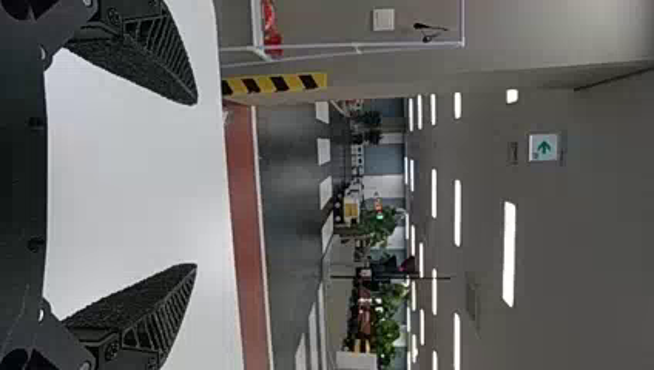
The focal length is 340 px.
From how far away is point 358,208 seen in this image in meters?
8.344

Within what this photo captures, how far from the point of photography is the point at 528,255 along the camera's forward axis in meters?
3.715

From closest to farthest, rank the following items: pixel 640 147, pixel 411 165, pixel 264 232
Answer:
pixel 640 147, pixel 264 232, pixel 411 165

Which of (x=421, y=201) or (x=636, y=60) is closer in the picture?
(x=636, y=60)

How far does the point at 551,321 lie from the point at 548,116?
203.7 cm

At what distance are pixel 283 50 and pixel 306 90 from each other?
1.012 ft

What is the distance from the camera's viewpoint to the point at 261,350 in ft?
10.182

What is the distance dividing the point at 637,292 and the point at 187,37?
302.4 cm

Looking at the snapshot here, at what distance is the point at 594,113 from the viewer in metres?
2.512

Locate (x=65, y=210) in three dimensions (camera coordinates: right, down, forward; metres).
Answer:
(-0.226, 0.023, 0.286)

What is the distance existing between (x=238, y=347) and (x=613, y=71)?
2.640 m

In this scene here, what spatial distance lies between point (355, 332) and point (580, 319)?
677.1cm

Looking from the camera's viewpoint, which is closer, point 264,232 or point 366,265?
point 264,232

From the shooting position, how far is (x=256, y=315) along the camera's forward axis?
301.5 cm

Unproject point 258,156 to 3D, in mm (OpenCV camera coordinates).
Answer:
(-660, -261, 3207)

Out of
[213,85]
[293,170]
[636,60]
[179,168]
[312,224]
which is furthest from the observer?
[312,224]

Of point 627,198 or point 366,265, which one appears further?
point 366,265

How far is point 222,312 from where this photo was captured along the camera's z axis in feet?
1.880

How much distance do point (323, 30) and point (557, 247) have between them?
2.903 meters

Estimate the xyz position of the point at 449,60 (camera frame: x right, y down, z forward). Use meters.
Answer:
(0.736, -0.740, 1.999)

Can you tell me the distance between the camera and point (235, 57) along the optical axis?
2.162 meters

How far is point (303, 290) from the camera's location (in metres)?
4.841

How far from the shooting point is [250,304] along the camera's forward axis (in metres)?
2.887
